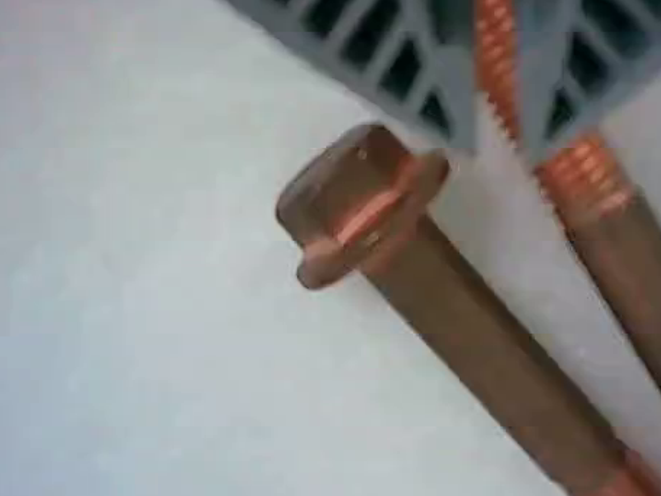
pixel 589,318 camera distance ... 0.177 m
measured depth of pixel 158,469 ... 0.154 m
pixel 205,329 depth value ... 0.167 m
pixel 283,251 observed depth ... 0.176 m
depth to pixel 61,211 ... 0.173 m
